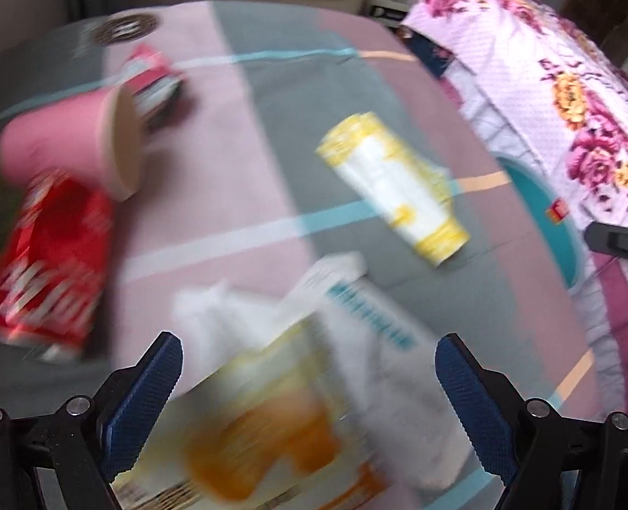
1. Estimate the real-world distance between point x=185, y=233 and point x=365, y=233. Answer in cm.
12.2
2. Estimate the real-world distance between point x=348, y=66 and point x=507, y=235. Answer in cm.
24.4
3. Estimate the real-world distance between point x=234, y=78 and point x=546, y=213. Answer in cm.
50.4
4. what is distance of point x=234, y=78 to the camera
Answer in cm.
28.0
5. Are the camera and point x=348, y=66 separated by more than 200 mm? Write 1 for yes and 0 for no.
1
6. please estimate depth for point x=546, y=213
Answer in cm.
46.2
